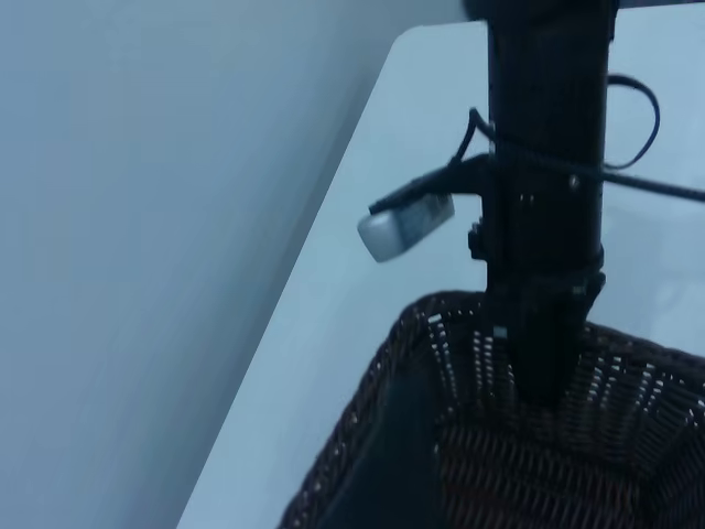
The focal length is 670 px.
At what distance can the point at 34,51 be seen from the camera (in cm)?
53.9

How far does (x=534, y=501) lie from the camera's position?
51.1 cm

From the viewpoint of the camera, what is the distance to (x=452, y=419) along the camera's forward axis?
0.57 meters

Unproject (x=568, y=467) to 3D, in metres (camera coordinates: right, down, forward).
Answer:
(0.158, 0.148, 0.516)

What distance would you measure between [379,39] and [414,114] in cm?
19.7

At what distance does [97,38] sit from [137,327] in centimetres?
27.0

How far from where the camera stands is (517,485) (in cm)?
52.3

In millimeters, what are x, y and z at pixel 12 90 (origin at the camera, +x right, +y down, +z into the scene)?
(-270, -142, 530)

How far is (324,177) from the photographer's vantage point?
88.3 centimetres

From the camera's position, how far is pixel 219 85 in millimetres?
703

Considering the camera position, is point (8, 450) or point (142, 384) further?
point (142, 384)

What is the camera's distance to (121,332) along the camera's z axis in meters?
0.66

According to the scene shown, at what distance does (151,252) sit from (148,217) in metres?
0.04

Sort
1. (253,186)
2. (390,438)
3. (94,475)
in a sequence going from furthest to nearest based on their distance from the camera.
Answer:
1. (253,186)
2. (94,475)
3. (390,438)

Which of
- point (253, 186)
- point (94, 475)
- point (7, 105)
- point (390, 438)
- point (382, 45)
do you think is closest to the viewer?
point (390, 438)

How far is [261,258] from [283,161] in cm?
12.0

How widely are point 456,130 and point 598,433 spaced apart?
38.1 centimetres

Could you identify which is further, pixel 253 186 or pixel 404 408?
pixel 253 186

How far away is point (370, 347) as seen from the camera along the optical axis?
674 millimetres

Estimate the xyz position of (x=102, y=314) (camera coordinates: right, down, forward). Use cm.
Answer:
(-24.0, 3.9, 63.4)

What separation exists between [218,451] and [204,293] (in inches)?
6.60

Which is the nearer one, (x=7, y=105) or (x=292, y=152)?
(x=7, y=105)

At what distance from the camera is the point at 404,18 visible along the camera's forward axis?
0.98 metres
